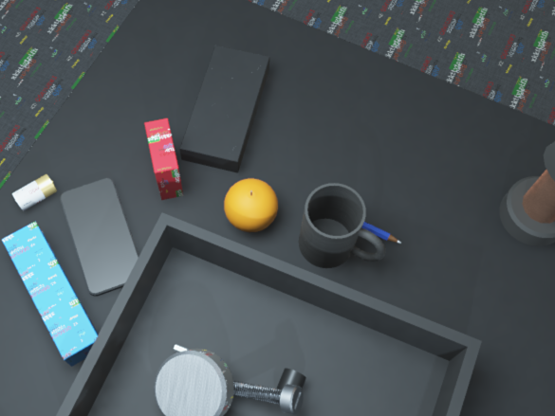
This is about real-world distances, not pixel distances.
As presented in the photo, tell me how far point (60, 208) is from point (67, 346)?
0.20 m

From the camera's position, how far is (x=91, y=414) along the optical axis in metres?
0.78

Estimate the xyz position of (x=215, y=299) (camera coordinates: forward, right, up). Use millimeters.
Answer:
(841, -75, -111)

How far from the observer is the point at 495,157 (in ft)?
3.09

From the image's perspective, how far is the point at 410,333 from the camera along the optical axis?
793 millimetres

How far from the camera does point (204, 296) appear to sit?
0.84 m

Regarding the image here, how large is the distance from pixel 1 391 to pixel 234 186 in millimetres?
366

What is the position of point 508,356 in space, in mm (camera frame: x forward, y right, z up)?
(833, 267, -173)

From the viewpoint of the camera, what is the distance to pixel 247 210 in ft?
2.73

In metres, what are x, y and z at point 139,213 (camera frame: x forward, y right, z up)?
(0.886, -0.177, -0.007)

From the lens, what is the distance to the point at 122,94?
3.146ft

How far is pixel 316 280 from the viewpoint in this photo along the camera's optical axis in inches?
30.74

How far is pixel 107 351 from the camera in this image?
75.8 cm

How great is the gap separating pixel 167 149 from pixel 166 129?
28mm

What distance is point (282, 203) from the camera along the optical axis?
2.956ft

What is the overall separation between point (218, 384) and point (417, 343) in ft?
0.78
